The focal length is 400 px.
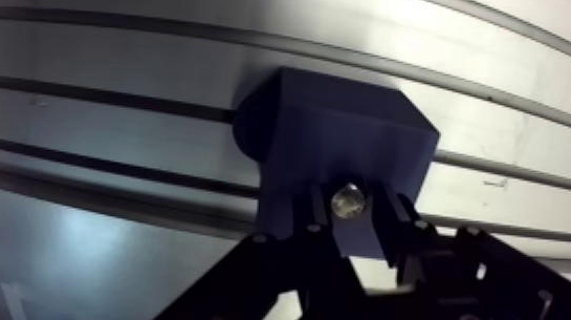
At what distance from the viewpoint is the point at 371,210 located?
0.19 metres

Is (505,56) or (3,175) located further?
(3,175)

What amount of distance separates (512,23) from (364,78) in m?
0.11

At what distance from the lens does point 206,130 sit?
24.5 centimetres

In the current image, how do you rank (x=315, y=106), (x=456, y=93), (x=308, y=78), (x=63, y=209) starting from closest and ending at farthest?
(x=315, y=106) → (x=308, y=78) → (x=456, y=93) → (x=63, y=209)

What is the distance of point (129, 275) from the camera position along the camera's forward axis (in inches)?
11.17

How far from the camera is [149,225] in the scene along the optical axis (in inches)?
10.34

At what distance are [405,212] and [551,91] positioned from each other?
0.18 m

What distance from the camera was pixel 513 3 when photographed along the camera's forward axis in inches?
8.26

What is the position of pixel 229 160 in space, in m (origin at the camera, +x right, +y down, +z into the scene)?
(-0.035, 0.000, 0.254)

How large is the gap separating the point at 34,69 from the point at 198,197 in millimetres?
144

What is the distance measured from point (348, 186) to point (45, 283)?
10.99 inches

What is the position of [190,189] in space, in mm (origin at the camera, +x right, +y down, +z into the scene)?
(-64, 20, 265)

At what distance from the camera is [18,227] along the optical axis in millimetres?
265

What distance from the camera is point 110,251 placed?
27.3cm

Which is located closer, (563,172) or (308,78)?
(308,78)

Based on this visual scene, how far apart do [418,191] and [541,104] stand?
0.14 meters

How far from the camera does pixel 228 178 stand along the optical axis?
26.0 cm

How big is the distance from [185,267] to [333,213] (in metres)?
0.14

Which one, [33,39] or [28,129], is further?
[28,129]

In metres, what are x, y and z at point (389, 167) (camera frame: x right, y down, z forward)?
(0.047, 0.003, 0.178)

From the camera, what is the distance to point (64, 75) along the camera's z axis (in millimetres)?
227

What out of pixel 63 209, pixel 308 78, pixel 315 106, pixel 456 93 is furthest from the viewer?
pixel 63 209
